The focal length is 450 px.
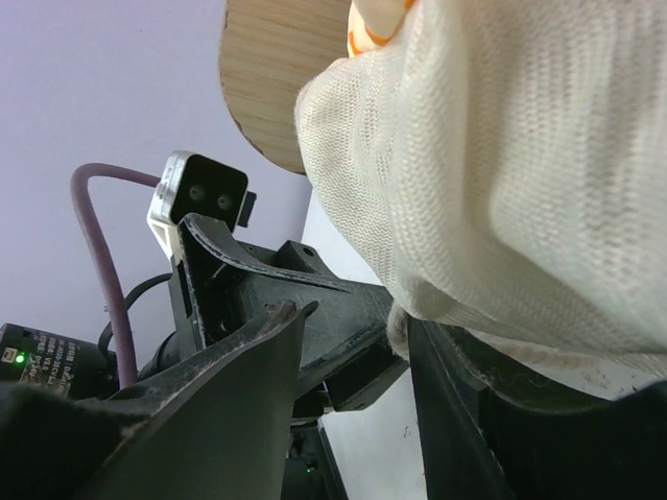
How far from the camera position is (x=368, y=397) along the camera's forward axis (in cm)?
20.8

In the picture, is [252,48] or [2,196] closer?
[252,48]

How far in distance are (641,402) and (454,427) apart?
1.90 inches

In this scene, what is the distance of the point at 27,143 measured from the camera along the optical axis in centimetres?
53.4

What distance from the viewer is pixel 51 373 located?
0.227 meters

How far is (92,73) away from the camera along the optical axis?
20.58 inches

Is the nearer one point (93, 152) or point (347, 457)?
point (347, 457)

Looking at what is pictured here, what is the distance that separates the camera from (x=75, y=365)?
9.35 inches

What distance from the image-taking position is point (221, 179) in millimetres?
271

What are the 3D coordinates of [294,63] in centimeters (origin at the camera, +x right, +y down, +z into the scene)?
(-1.0, -5.1, 12.4)

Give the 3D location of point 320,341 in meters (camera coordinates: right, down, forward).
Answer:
(-0.004, 0.034, 0.167)

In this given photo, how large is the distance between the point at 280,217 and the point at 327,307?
1.543 feet

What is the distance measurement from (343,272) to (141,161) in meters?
0.301

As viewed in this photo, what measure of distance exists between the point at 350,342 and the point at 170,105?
486mm

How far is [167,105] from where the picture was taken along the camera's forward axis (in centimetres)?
55.2

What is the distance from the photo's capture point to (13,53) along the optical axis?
0.500 meters
